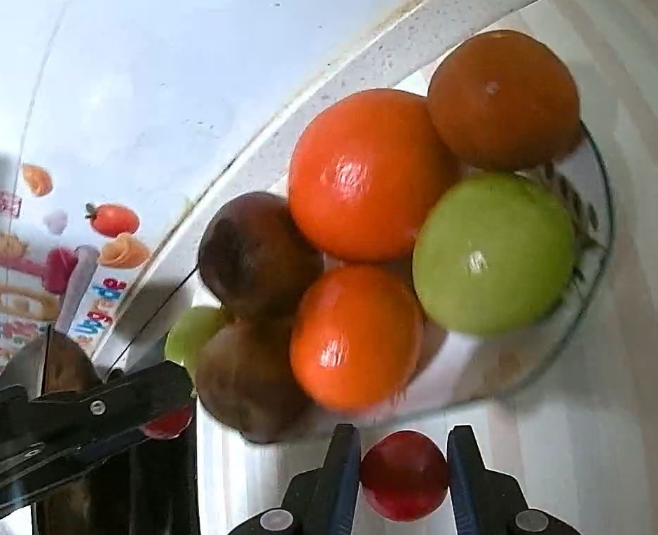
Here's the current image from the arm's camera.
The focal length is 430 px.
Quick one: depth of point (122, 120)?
297 millimetres or so.
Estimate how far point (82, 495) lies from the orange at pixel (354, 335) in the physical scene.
About 305 millimetres, straight-line.
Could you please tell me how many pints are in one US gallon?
Eight pints
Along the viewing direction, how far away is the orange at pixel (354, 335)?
150 millimetres from the camera.
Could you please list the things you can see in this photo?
I can see several orange fruits, a green fruit, two brownish fruits, a glass dish, a small red ball-shaped item, dark gripper jaws and a surface with colourful food pictures.
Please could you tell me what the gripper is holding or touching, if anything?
A small, round red object
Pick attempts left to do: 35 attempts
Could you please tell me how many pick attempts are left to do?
There are 35 attempts left to do.
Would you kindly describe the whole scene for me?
A clear glass dish piled with orange, green and brownish fruits sits on a pale, striped surface. Dark gripper jaws are at the bottom of the view with a small round red item between them. To the left is a shiny pale surface decorated with colourful food pictures, along with a dark device that has a reflective part.
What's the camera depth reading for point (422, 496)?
The camera is 103 millimetres from point (422, 496).
